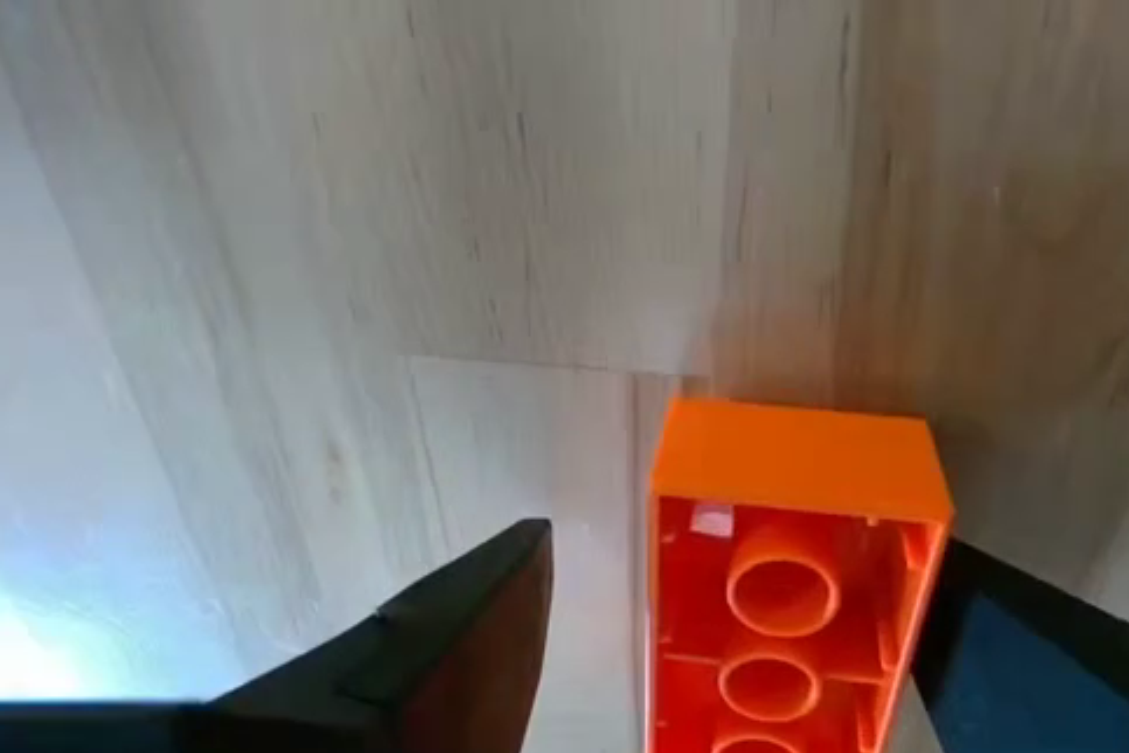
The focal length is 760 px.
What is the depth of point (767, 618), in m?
0.088
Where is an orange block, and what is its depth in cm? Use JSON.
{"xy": [800, 510], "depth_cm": 8.6}
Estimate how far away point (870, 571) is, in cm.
9.1
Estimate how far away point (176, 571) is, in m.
0.137
